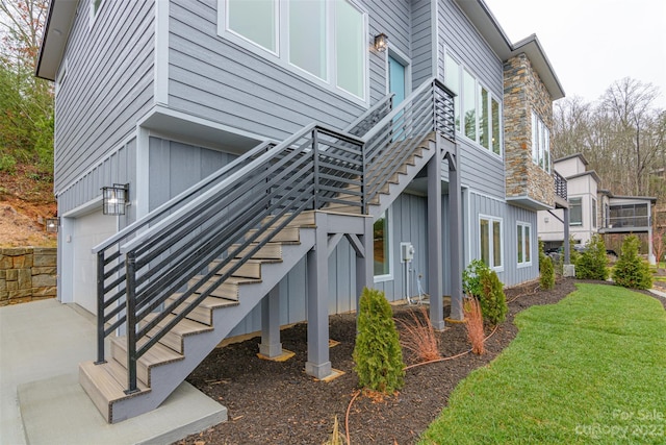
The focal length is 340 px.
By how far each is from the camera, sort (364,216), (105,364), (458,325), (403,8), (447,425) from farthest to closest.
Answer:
(403,8) → (458,325) → (364,216) → (105,364) → (447,425)

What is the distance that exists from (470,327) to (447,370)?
765mm

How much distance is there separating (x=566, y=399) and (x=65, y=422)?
3955 mm

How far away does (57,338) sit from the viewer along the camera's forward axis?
4660 mm

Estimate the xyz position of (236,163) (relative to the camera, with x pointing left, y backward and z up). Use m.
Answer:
(1.08, -3.83, 0.67)

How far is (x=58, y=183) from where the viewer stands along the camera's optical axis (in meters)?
7.86

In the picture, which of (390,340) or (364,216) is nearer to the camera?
(390,340)

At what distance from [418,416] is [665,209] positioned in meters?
29.1

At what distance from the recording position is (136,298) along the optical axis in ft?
8.11

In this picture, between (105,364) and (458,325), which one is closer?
(105,364)

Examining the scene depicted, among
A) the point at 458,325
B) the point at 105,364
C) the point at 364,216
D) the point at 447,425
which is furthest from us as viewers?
the point at 458,325

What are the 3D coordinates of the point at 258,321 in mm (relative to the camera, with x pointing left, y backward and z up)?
(1031, -4734, -1370)

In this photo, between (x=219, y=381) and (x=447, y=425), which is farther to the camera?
(x=219, y=381)

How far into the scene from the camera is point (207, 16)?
386 centimetres

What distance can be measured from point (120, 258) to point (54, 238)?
6.84 m

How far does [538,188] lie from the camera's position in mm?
10469

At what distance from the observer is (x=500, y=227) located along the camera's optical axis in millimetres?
9727

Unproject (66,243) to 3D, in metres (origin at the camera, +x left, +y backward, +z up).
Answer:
(5.57, -7.13, -0.43)

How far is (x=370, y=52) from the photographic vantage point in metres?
6.35

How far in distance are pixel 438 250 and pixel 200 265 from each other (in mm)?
3588

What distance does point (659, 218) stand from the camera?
73.6 ft

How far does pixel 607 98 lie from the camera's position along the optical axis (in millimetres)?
24297

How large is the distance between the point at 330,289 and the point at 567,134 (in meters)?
26.9
